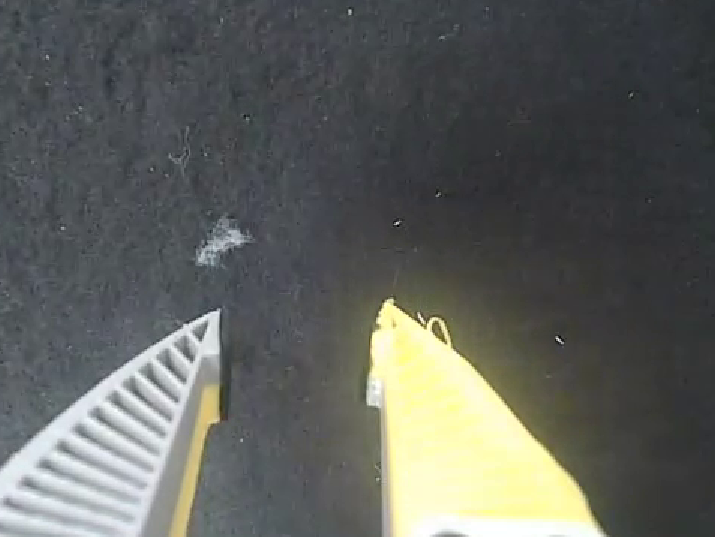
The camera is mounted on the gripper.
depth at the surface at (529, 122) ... 0.201 m.
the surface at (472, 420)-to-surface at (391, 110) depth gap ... 0.090 m.
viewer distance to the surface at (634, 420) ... 0.207 m.
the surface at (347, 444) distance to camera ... 0.203 m.
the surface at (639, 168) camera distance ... 0.204 m.
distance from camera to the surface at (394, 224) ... 0.201 m.
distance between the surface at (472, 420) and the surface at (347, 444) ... 0.103 m.
